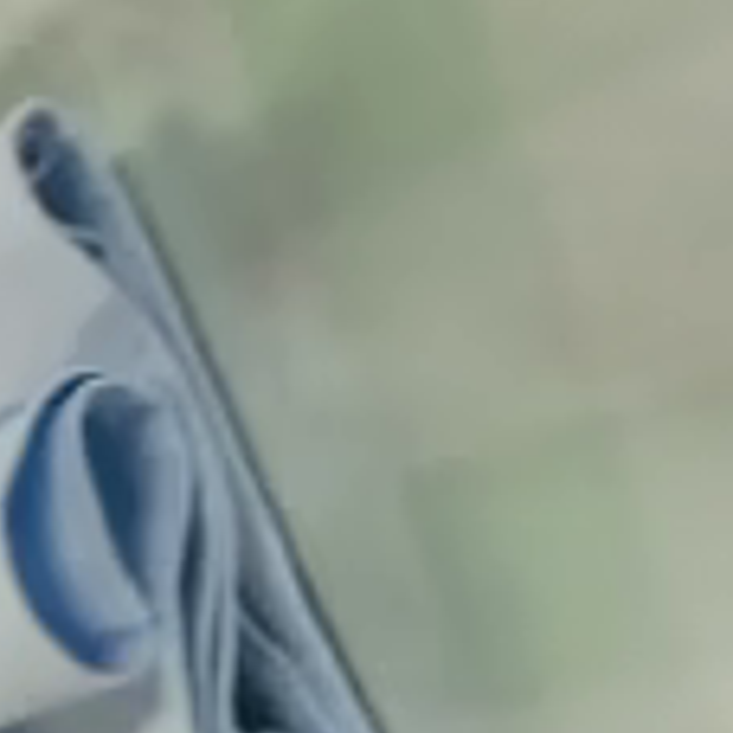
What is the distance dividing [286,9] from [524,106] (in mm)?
42

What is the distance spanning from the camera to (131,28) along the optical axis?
24.4cm

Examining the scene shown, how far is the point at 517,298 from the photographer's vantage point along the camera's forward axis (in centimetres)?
21.8

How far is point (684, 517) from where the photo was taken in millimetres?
212

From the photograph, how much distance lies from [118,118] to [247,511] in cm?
7.0

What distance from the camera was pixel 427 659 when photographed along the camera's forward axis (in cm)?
25.0

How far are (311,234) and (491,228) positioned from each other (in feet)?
0.108

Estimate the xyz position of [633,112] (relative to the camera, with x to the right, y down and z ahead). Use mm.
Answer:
(35, -33, 199)

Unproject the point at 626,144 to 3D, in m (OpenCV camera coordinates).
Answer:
(0.034, -0.029, 0.201)

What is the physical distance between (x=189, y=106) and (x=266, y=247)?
2.5cm

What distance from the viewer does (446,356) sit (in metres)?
0.228

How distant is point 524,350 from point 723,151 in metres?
0.043

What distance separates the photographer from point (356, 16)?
0.718ft

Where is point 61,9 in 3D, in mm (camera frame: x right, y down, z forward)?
(-50, -58, 251)

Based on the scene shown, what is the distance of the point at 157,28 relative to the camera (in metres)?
0.241

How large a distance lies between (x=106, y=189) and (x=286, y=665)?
3.48 inches

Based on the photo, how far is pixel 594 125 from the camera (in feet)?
0.664

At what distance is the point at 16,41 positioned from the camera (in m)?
0.260
